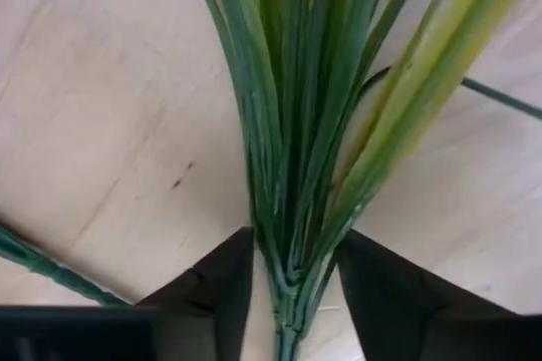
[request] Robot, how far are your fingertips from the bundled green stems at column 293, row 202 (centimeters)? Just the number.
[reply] 2.1
